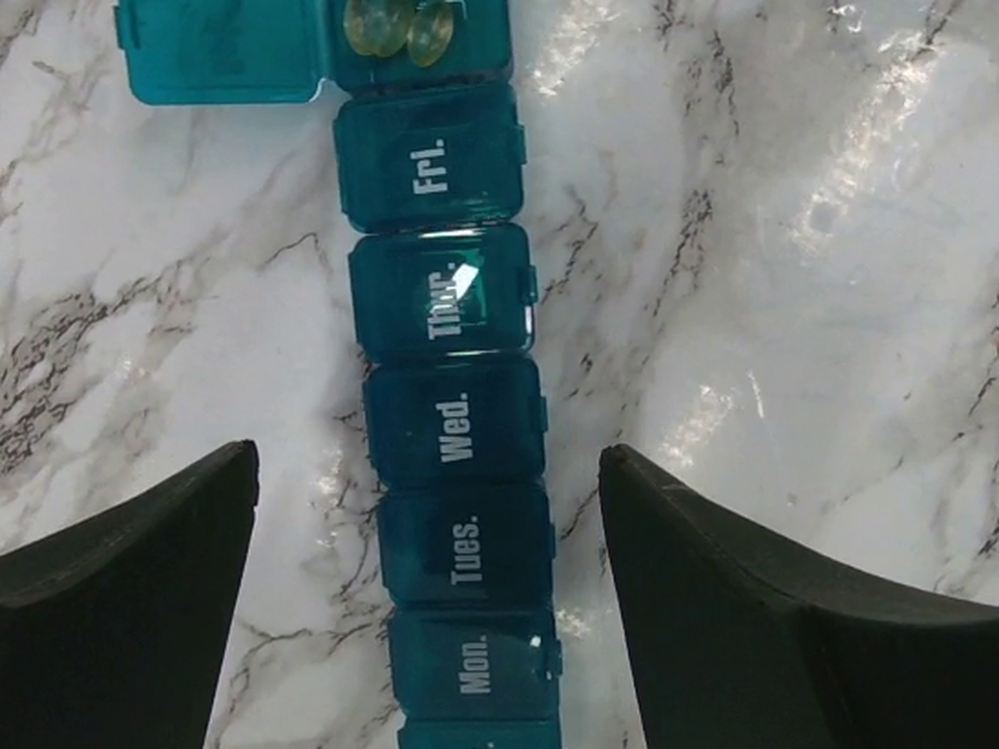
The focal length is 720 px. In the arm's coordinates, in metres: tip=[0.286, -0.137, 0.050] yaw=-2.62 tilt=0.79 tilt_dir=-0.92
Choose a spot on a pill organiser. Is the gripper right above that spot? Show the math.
Pill organiser: pixel (406, 28)
Going straight down, the gripper lands at: (436, 453)
Error right in the picture ≈ -0.005 m
Error up in the picture ≈ 0.091 m
Picture right, in the arm's axes = (cos(yaw), sin(yaw)) = (cos(-2.62), sin(-2.62)) = (-0.867, -0.498)
Picture up, in the arm's axes = (-sin(yaw), cos(yaw)) = (0.498, -0.867)
Move = error right * picture right + error up * picture up = -0.005 * (-0.867, -0.498) + 0.091 * (0.498, -0.867) = (0.050, -0.076) m
Goal = tip + move = (0.286, -0.137) + (0.050, -0.076) = (0.336, -0.213) m
Length of the move = sqrt(0.050^2 + (-0.076)^2) = 0.091 m
Lined up (within 0.02 m)? 0.091 >= 0.02, so no
